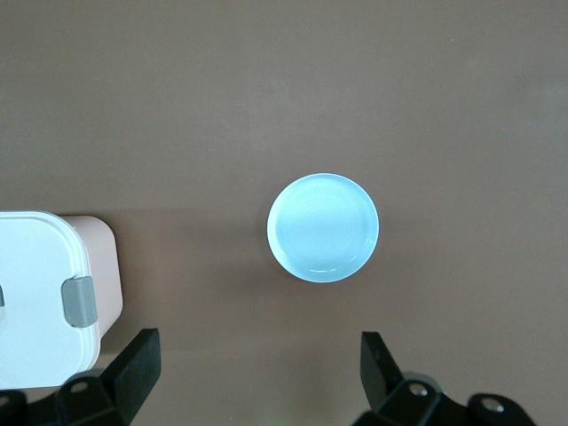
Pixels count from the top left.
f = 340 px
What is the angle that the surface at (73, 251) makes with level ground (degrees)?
28
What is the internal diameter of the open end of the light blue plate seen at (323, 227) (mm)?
168
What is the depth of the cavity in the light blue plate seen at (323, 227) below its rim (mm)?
12
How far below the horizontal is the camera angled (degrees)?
82
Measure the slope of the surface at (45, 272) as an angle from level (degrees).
2
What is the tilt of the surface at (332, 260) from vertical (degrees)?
85
